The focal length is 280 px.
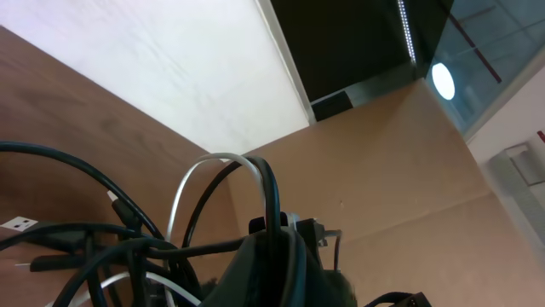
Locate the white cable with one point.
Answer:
[178, 194]

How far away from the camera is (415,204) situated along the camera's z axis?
826 millimetres

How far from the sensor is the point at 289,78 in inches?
28.55

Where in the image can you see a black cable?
[271, 200]

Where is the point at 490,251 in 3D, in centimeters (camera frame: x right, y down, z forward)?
(58.3, 26.4, 73.7)

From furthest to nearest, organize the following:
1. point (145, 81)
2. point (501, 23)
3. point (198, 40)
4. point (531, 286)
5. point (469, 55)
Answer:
point (469, 55) > point (501, 23) > point (531, 286) > point (145, 81) > point (198, 40)

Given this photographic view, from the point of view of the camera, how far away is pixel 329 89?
963 mm

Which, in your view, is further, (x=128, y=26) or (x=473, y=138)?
(x=473, y=138)

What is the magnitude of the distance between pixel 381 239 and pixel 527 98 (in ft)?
4.881

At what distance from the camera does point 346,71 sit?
897 mm

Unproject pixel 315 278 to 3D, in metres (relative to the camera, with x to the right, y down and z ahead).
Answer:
(0.010, 0.029, 0.064)

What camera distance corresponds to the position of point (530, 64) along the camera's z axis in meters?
1.311

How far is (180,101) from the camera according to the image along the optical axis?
680mm

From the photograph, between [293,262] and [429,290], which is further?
[429,290]

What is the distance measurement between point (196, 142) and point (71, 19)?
1.607 feet

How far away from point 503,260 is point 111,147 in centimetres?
98.4

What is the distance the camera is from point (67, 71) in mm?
491

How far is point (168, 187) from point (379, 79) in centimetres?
78.6

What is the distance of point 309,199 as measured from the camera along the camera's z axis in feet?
3.043
